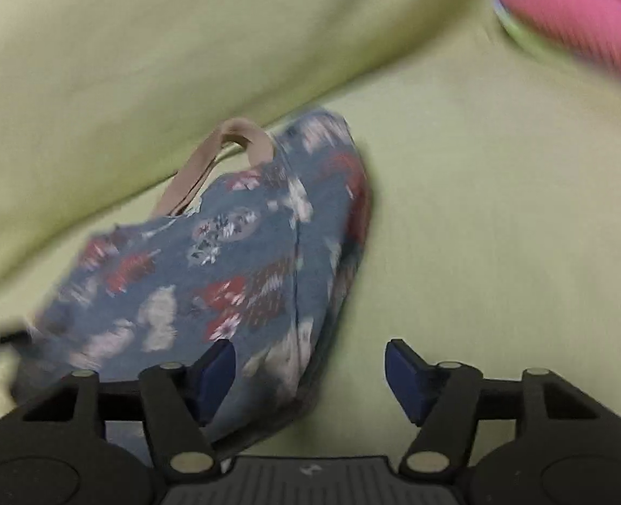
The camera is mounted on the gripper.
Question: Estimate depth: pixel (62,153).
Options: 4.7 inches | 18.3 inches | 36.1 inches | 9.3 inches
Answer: 18.3 inches

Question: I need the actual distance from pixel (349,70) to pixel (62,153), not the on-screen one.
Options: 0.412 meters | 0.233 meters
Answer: 0.412 meters

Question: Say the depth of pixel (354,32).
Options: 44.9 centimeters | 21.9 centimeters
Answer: 44.9 centimeters

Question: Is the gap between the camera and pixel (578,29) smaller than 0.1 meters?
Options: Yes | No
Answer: No

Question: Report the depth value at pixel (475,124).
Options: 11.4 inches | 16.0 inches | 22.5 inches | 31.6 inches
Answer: 11.4 inches

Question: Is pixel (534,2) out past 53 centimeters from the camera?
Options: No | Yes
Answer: No

